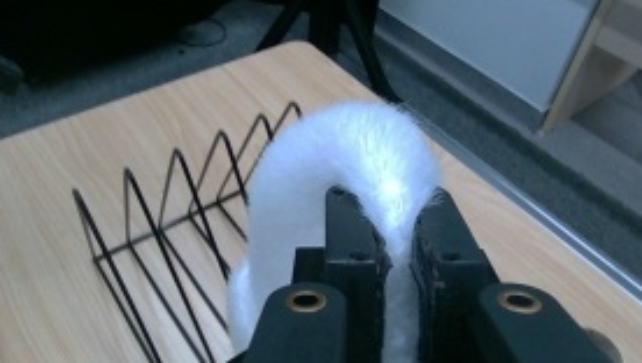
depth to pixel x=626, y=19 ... 1.24 m
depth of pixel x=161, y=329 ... 0.43 m
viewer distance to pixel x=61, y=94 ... 1.57 m
